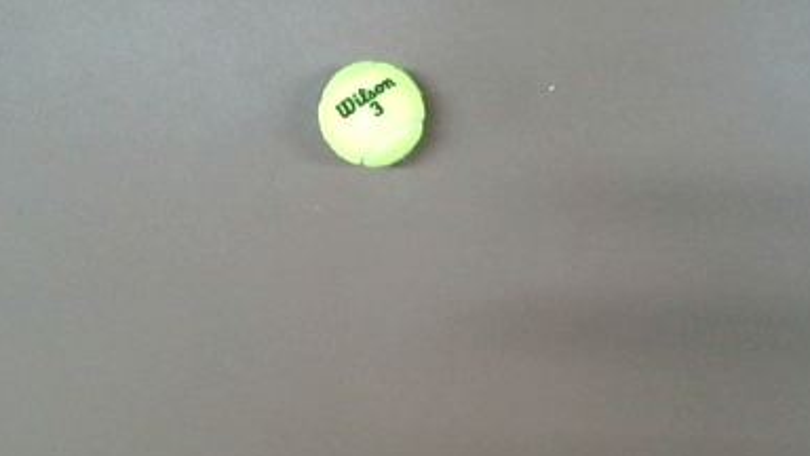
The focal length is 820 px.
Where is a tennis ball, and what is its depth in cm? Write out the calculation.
Position in the image: (374, 110)
Endpoints: (319, 114), (425, 114)
Size in the image = 425 - 319 = 106 px
Physical size ≈ 6.6 cm
Distance from the camera = focal length * physical size / size in the image = 820 * 6.6 / 106 = 51.1 cm
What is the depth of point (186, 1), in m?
0.556
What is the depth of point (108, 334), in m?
0.594
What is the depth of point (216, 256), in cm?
58.4
